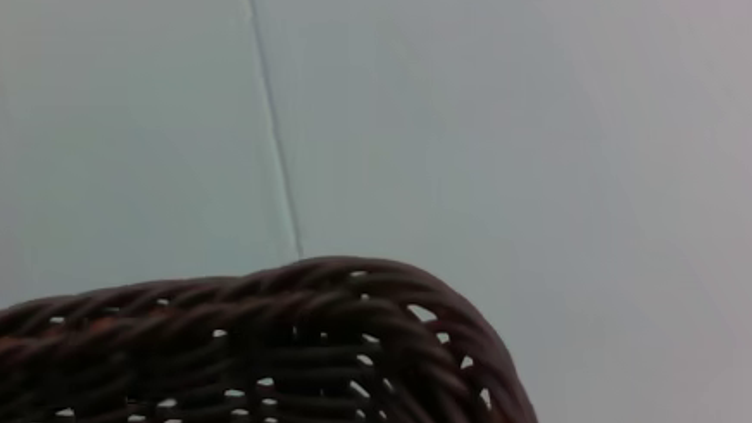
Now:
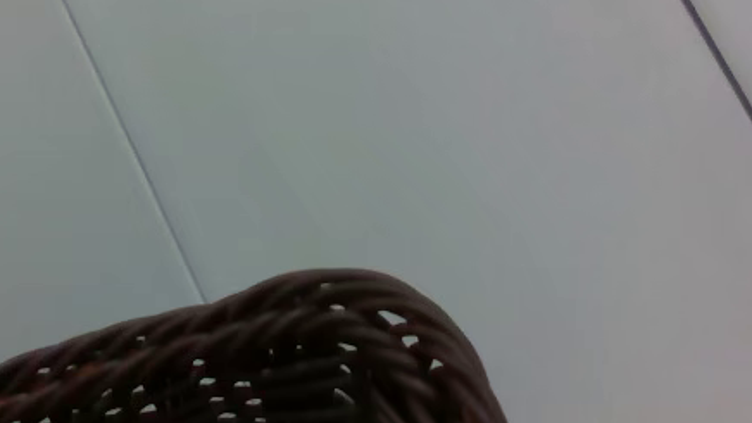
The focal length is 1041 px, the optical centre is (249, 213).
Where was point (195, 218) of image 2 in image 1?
[280, 16]
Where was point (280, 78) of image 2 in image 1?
out of view
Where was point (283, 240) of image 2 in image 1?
[376, 72]
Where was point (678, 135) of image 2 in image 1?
out of view
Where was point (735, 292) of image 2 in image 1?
out of view
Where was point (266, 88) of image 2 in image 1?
out of view
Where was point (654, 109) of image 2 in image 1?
out of view
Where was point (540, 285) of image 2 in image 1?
[688, 219]
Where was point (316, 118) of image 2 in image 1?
out of view
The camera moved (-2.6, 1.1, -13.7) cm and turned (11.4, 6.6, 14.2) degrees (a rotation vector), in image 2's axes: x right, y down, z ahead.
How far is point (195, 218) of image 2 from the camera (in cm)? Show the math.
Match in image 1: (280, 16)
Lens distortion: small
Corrected for the turn = (280, 16) rotated by (-11.4, -6.6, -14.2) degrees = (138, 236)
Parallax in x = 138 - 195 = -57 px
Pixels from centre = 138 - 249 = -111 px
Depth = (focal length · move right - pixels from centre · move ahead) / parallax = (1041 · (-2.6) - (-111) · (-13.7)) / (-57) = (-2706.6 - 1520.7) / (-57) = -4227.3 / (-57) = 74.2 cm
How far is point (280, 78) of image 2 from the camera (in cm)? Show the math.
Match in image 1: out of view, so can't triangulate
Depth by eye ≈ 67.2 cm
